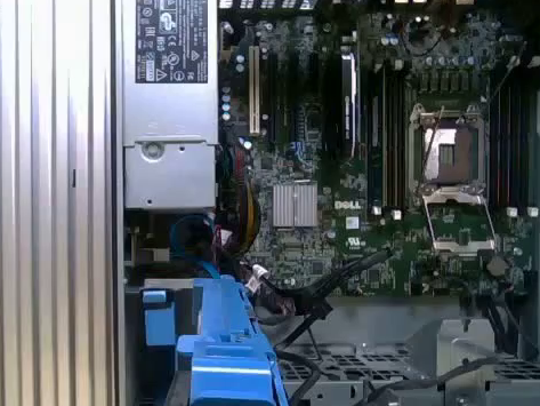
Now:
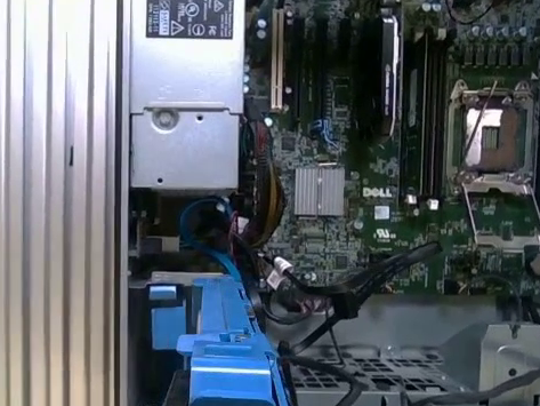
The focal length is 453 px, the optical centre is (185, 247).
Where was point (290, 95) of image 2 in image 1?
[267, 121]
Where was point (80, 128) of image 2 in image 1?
[81, 155]
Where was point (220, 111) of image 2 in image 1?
[199, 143]
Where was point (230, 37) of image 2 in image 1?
[205, 81]
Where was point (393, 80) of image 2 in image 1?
[352, 109]
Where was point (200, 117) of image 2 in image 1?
[182, 148]
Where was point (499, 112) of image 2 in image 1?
[453, 131]
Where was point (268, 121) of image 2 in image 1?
[248, 145]
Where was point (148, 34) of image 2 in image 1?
[137, 80]
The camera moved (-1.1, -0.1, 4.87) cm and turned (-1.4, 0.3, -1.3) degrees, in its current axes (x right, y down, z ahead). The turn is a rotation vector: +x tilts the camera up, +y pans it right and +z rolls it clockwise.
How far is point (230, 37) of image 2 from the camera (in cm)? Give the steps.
Match in image 1: (205, 81)
Lens distortion: small
With the camera's turn undone = (205, 81) rotated by (1.4, -0.3, 1.3) degrees = (207, 69)
Shift in y = 69 - 37 = 32 px
Pixels from centre = 69 - 247 = -178 px
Depth = (focal length * move down - pixels from centre * move ahead) / shift = (453 * (-0.1) - (-178) * 4.87) / 32 = (-45.3 - (-866.86)) / 32 = 821.56 / 32 = 25.7 cm
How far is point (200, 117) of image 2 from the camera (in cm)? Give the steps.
Match in image 1: (182, 148)
Lens distortion: small
With the camera's turn undone = (182, 148) rotated by (1.4, -0.3, 1.3) degrees = (182, 136)
Shift in y = 136 - 117 = 19 px
Pixels from centre = 136 - 247 = -111 px
Depth = (focal length * move down - pixels from centre * move ahead) / shift = (453 * (-0.1) - (-111) * 4.87) / 19 = (-45.3 - (-540.57)) / 19 = 495.27 / 19 = 26.1 cm
